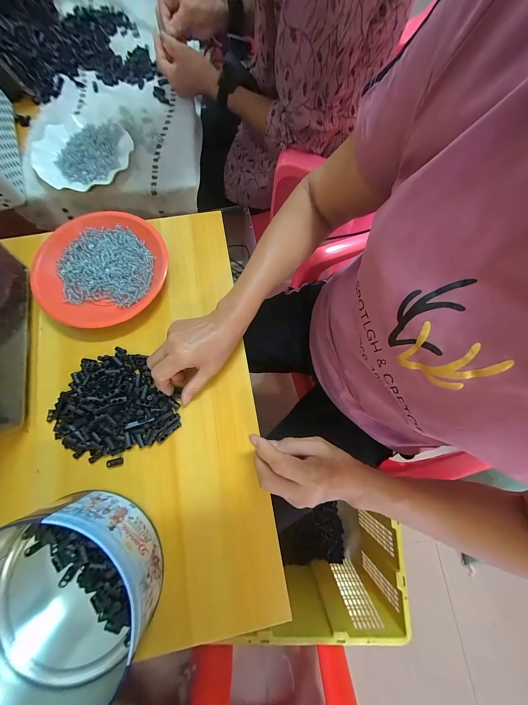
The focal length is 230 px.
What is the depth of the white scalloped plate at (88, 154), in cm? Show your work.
Endpoints: (30, 153), (132, 152)
Real span ≈ 20.5 cm
Span in pixels = √((132 - 30)² + (153 - 152)²) = 102 px
Depth = focal length · real span / span in pixels = 230 · 20.5 / 102 = 46.2 cm
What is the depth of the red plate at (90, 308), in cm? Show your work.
Endpoints: (31, 270), (167, 270)
Real span ≈ 21.4 cm
Span in pixels = 167 - 31 = 136 px
Depth = focal length · real span / span in pixels = 230 · 21.4 / 136 = 36.2 cm
